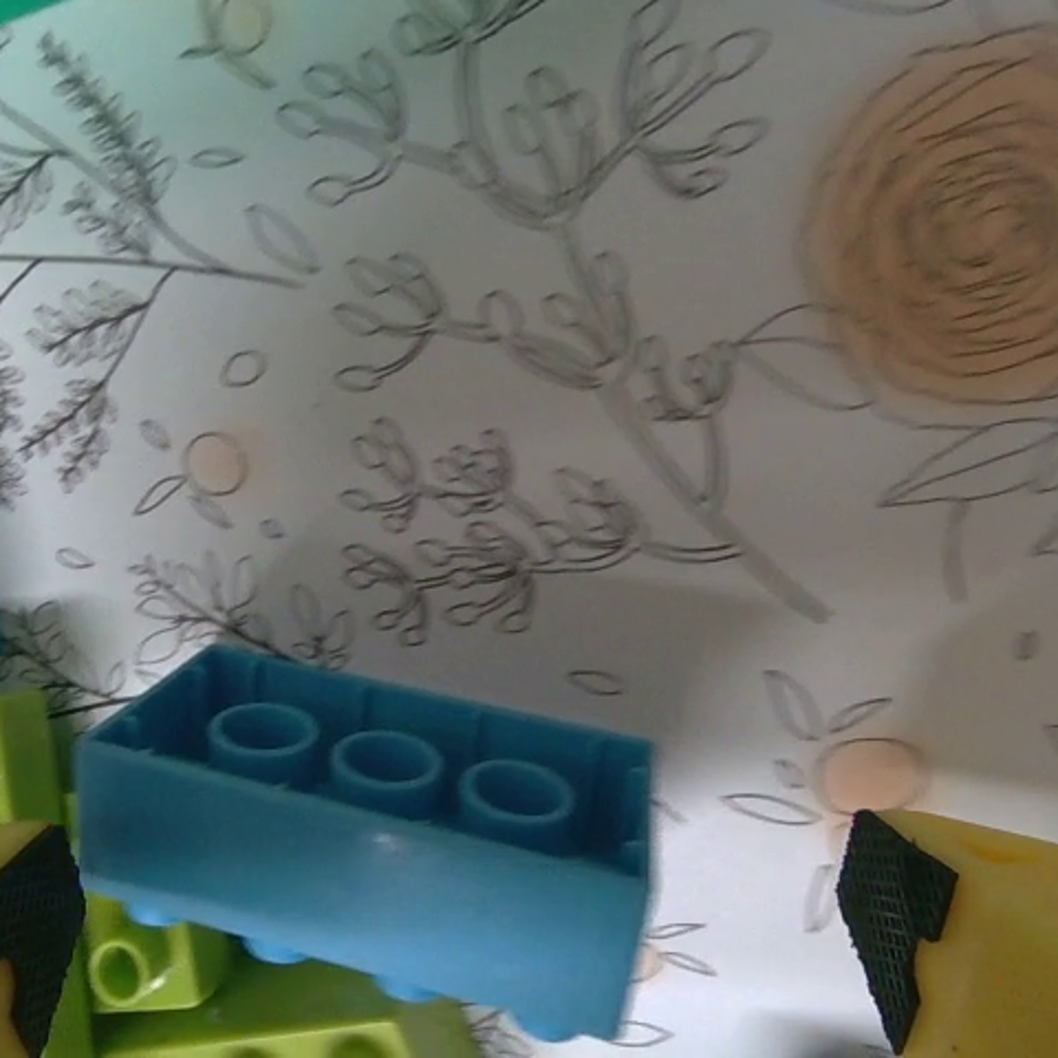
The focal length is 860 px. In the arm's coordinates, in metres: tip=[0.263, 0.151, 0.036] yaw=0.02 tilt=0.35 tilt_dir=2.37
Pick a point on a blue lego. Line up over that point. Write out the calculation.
Blue lego: at (430, 843)
Where the gripper would land: (460, 856)
Offset right in the picture ≈ -0.001 m
Offset up in the picture ≈ 0.005 m
Picture right, in the arm's axes = (cos(yaw), sin(yaw)) = (cos(0.02), sin(0.02)) = (1.000, 0.020)
Picture up, in the arm's axes = (-sin(yaw), cos(yaw)) = (-0.020, 1.000)
Move = offset right × picture right + offset up × picture up = -0.001 × (1.000, 0.020) + 0.005 × (-0.020, 1.000) = (-0.001, 0.005) m
Goal = tip + move = (0.263, 0.151) + (-0.001, 0.005) = (0.262, 0.156) m
Length of the move = √((-0.001)² + 0.005²) = 0.005 m
Already lined up (within 0.02 m)? 0.005 < 0.02, so yes
